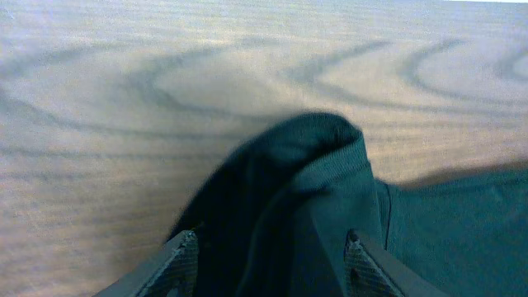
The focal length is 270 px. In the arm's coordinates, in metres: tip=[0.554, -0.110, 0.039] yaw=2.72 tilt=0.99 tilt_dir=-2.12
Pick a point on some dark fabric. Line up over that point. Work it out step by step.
Dark fabric: at (294, 190)
Going straight down, the gripper lands at: (250, 256)
Gap right in the picture ≈ 0.021 m
Gap up in the picture ≈ 0.032 m
Picture right, in the arm's axes = (cos(yaw), sin(yaw)) = (cos(2.72), sin(2.72)) = (-0.912, 0.409)
Picture up, in the arm's axes = (-sin(yaw), cos(yaw)) = (-0.409, -0.912)
Move = gap right × picture right + gap up × picture up = 0.021 × (-0.912, 0.409) + 0.032 × (-0.409, -0.912) = (-0.032, -0.021) m
Target = tip + move = (0.554, -0.110) + (-0.032, -0.021) = (0.522, -0.131) m
Length of the move = √((-0.032)² + (-0.021)²) = 0.038 m
Lined up to begin with (within 0.02 m)? 0.038 ≥ 0.02, so no
